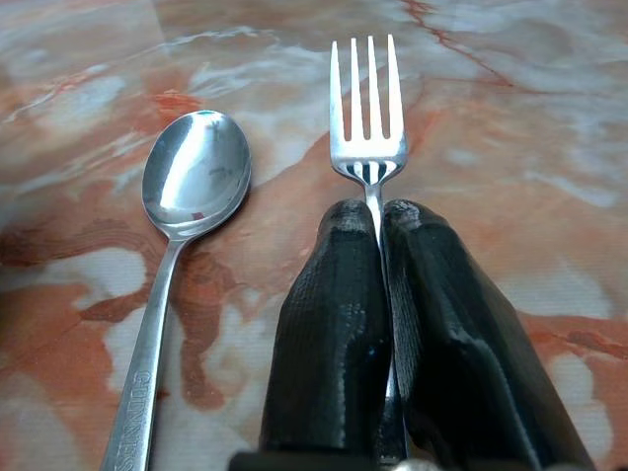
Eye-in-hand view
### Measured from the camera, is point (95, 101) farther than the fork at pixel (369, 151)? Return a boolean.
true

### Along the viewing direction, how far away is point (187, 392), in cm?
9.9 centimeters

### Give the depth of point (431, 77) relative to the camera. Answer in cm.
20.6 centimeters

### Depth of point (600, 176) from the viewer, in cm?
14.5 centimeters

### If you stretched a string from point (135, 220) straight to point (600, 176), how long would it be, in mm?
169 millimeters

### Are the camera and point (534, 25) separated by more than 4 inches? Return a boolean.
true

